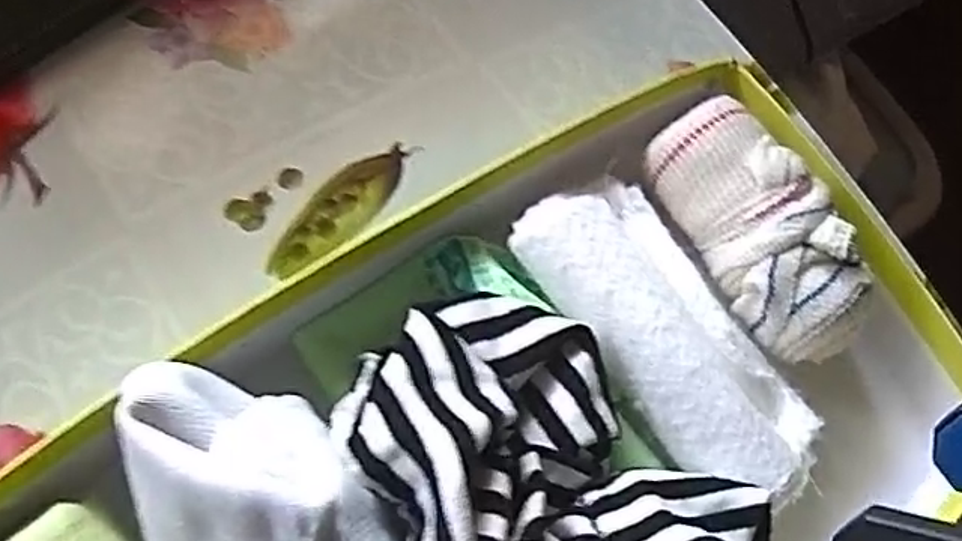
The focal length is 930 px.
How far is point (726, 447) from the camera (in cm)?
23.6
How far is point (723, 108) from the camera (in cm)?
25.6
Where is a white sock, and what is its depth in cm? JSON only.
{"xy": [227, 520], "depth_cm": 16.8}
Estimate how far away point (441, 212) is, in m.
0.23
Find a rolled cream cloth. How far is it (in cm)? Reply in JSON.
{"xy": [761, 220], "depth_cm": 24.8}
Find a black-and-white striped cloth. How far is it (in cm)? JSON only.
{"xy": [528, 475], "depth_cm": 20.7}
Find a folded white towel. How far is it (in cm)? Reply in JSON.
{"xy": [663, 325], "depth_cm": 23.8}
